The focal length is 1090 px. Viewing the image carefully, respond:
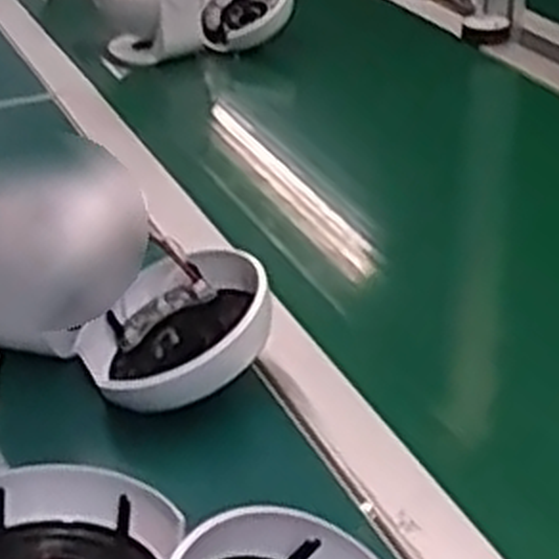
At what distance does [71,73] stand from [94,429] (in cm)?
50.7

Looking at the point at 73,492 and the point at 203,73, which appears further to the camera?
the point at 203,73

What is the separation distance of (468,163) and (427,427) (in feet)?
1.22

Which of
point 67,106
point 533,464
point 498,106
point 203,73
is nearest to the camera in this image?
point 67,106

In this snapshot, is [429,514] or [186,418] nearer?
[429,514]

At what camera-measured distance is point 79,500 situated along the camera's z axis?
1.756ft

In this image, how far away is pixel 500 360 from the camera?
57.92 inches

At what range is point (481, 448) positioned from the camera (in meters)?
1.51

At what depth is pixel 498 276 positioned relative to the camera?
4.667 feet

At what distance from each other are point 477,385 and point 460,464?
113mm

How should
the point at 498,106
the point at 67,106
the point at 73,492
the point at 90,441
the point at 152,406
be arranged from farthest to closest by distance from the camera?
the point at 498,106, the point at 67,106, the point at 90,441, the point at 152,406, the point at 73,492

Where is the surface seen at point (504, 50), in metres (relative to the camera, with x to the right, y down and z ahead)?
(0.237, -0.241, 1.140)

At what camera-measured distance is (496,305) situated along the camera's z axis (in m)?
1.44

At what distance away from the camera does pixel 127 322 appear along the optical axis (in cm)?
66.3

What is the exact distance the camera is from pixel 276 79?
116.9cm

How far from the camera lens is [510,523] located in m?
1.47

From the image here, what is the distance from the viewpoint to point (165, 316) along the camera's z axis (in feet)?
2.19

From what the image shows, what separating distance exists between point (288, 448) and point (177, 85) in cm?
60.0

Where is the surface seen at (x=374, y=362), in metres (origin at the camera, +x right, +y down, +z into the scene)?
(0.126, 0.111, 1.445)

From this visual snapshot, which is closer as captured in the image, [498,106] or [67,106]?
[67,106]

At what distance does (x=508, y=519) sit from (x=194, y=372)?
1.01 m

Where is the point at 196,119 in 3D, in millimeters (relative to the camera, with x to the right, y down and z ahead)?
(-86, -167, 1156)

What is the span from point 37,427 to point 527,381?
0.96 meters
